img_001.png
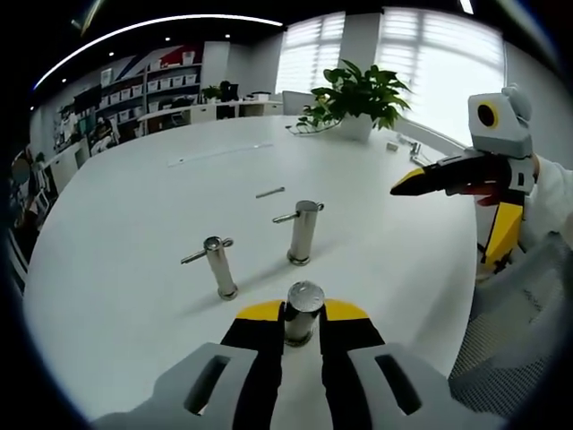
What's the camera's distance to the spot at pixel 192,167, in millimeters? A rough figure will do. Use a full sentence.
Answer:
Measured from the camera, the spot at pixel 192,167 is 353 millimetres away.
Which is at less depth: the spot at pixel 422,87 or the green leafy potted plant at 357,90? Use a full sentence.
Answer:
In this photo, of the spot at pixel 422,87 and the green leafy potted plant at 357,90, the one closer to the camera is the green leafy potted plant at 357,90.
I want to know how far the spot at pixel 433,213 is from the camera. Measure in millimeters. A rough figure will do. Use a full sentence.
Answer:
Relative to the camera, the spot at pixel 433,213 sits at a depth of 320 millimetres.
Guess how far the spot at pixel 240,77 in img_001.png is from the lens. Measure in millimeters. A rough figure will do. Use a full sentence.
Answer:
In camera coordinates, the spot at pixel 240,77 in img_001.png has a depth of 3844 millimetres.
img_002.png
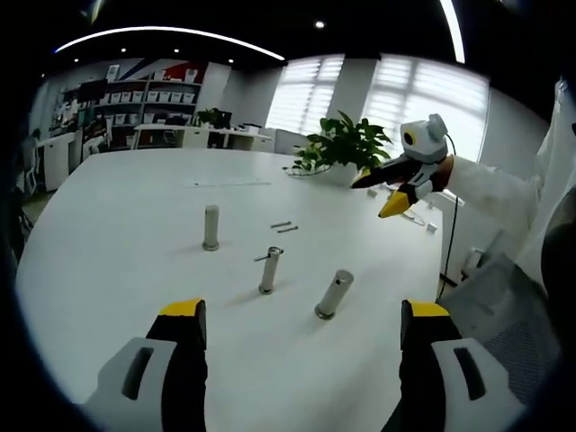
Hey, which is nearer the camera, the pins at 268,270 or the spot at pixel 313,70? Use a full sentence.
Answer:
Comparing how far the pins at 268,270 and the spot at pixel 313,70 are from the camera, the nearer is the pins at 268,270.
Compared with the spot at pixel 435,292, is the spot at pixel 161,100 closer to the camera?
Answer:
Nope
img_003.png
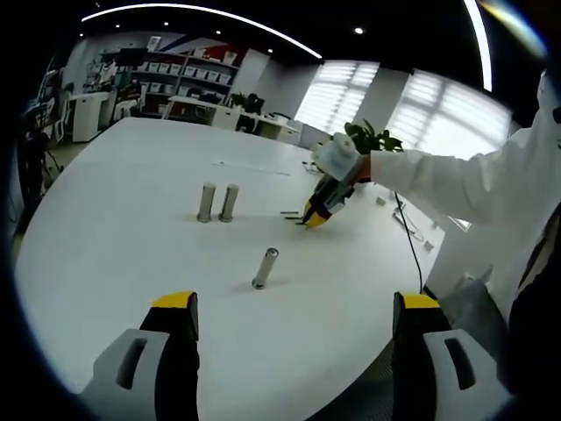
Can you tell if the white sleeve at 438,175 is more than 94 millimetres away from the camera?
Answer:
Yep
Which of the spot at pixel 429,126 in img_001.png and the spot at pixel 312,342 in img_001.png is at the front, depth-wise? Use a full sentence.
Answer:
The nearer to the camera, of the spot at pixel 429,126 in img_001.png and the spot at pixel 312,342 in img_001.png, is the spot at pixel 312,342 in img_001.png.
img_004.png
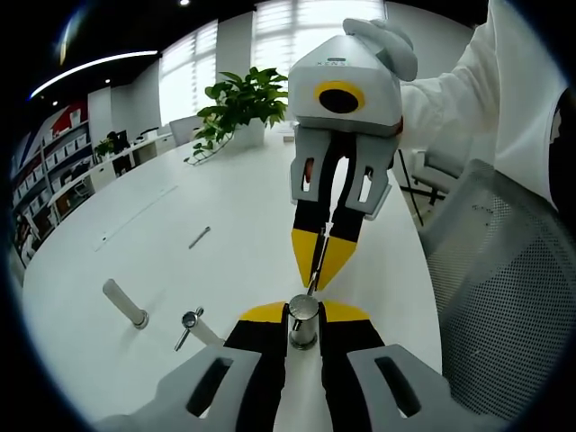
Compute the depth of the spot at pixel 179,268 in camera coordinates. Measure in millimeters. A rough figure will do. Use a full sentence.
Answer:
The z-distance from the camera to the spot at pixel 179,268 is 214 millimetres.
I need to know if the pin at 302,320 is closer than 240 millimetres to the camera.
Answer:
Yep
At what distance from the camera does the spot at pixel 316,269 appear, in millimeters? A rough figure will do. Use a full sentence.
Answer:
From the viewpoint of this photo, the spot at pixel 316,269 is 145 millimetres away.
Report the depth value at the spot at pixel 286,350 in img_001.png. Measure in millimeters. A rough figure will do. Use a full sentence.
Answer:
The spot at pixel 286,350 in img_001.png has a depth from the camera of 120 millimetres.
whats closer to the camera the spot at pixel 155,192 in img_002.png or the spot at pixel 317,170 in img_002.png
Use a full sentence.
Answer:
Between the spot at pixel 155,192 in img_002.png and the spot at pixel 317,170 in img_002.png, the one closer to the camera is the spot at pixel 155,192 in img_002.png.
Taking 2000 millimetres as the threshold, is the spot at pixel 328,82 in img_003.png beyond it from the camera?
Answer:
Yep
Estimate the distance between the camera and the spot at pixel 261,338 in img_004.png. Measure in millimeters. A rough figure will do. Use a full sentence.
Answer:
The image puts the spot at pixel 261,338 in img_004.png at a depth of 69 millimetres.
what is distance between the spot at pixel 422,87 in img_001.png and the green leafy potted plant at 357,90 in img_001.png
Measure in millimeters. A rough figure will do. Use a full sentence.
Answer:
The actual distance between the spot at pixel 422,87 in img_001.png and the green leafy potted plant at 357,90 in img_001.png is close to 1822 millimetres.
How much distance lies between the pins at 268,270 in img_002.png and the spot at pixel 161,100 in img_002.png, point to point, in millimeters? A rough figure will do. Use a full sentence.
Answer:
A string stretched from the pins at 268,270 in img_002.png to the spot at pixel 161,100 in img_002.png would measure 5025 millimetres.
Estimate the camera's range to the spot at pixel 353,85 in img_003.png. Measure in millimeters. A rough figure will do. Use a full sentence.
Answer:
From where the picture was taken, the spot at pixel 353,85 in img_003.png is about 2717 millimetres away.
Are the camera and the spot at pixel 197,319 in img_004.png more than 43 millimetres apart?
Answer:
Yep
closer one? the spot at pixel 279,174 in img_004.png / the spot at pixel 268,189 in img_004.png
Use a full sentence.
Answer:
Out of the spot at pixel 279,174 in img_004.png and the spot at pixel 268,189 in img_004.png, closest to the camera is the spot at pixel 268,189 in img_004.png.
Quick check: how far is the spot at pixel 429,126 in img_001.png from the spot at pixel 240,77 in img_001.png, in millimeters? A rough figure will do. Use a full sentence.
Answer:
The 3D distance between the spot at pixel 429,126 in img_001.png and the spot at pixel 240,77 in img_001.png comes to 4648 millimetres.
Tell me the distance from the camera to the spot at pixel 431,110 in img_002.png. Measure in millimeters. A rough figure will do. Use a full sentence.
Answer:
From the lens, the spot at pixel 431,110 in img_002.png is about 1673 millimetres away.
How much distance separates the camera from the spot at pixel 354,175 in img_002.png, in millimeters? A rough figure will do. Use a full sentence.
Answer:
From the lens, the spot at pixel 354,175 in img_002.png is about 881 millimetres away.
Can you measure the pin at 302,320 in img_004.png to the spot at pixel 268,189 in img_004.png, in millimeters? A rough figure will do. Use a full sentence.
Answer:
Measured point to point, the pin at 302,320 in img_004.png and the spot at pixel 268,189 in img_004.png are 324 millimetres apart.
